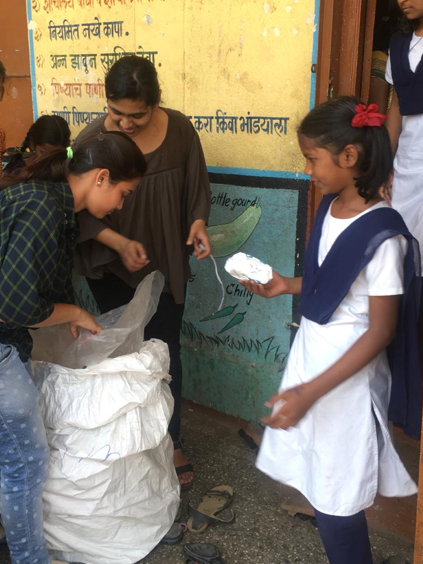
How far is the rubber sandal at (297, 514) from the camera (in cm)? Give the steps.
Edge pixels: (281, 505), (316, 521)
Physical size ≈ 15.3 cm
Size in pixels = sqrt((316 - 281)^2 + (521 - 505)^2) = 38 px
Focal length ≈ 600 px
Depth = focal length * physical size / size in pixels = 600 * 15.3 / 38 = 241.6 cm
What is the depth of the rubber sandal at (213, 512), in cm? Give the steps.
Edge pixels: (188, 512), (234, 512)
Physical size ≈ 18.7 cm
Size in pixels = 234 - 188 = 46 px
Depth = focal length * physical size / size in pixels = 600 * 18.7 / 46 = 243.9 cm
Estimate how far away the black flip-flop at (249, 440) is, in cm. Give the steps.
Edge pixels: (238, 430), (259, 448)
Physical size ≈ 13.3 cm
Size in pixels = sqrt((259 - 238)^2 + (448 - 430)^2) = 28 px
Depth = focal length * physical size / size in pixels = 600 * 13.3 / 28 = 285.0 cm
